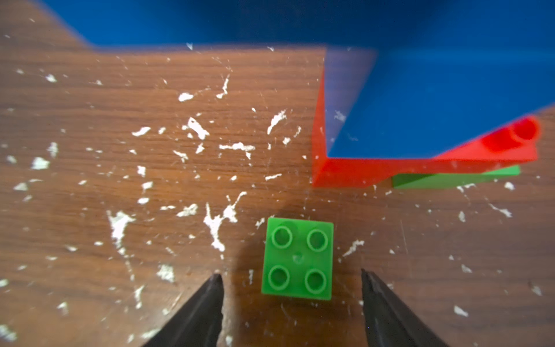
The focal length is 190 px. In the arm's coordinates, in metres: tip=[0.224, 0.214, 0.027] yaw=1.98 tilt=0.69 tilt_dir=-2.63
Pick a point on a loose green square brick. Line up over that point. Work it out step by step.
Loose green square brick: pixel (297, 259)
Going straight down, the gripper lands at: (288, 286)
Error right in the picture ≈ 0.005 m
Error up in the picture ≈ 0.013 m
Picture right, in the arm's axes = (cos(yaw), sin(yaw)) = (cos(1.98), sin(1.98)) = (-0.398, 0.917)
Picture up, in the arm's axes = (-sin(yaw), cos(yaw)) = (-0.917, -0.398)
Move = error right · picture right + error up · picture up = 0.005 · (-0.398, 0.917) + 0.013 · (-0.917, -0.398) = (-0.014, -0.001) m
Target = tip + move = (0.224, 0.214) + (-0.014, -0.001) = (0.210, 0.213) m
Length of the move = √((-0.014)² + (-0.001)²) = 0.014 m
Already lined up (within 0.02 m)? 0.014 < 0.02, so yes
